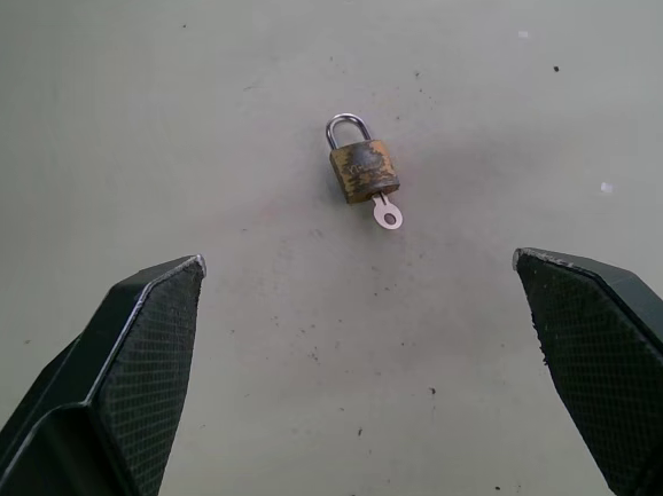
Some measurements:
- hey which is further back, the point at column 607, row 408 or the key @ column 385, row 213
Use a full sentence.
- Out of the point at column 607, row 408 and the key @ column 385, row 213, the one further from the camera is the key @ column 385, row 213.
- Quick one: depth of the brass padlock @ column 361, row 170? Use a full sentence.
- The camera sees the brass padlock @ column 361, row 170 at a depth of 194 mm.
- What's the extra depth of the point at column 374, row 165 beyond the point at column 611, row 306? Use a full sentence.
- The difference in camera distance, the point at column 374, row 165 minus the point at column 611, row 306, is 125 mm.
- In this picture, how far from the camera is the point at column 314, row 126? Use a full sentence.
- The point at column 314, row 126 appears at a camera distance of 213 mm.
- Which one's nearer, the point at column 381, row 196 or the point at column 377, row 362? Use a full sentence.
- In this photo, of the point at column 381, row 196 and the point at column 377, row 362, the one closer to the camera is the point at column 377, row 362.
- Does the point at column 256, row 171 fall at a range of less than 500 mm from the camera? (Y/N)
- Y
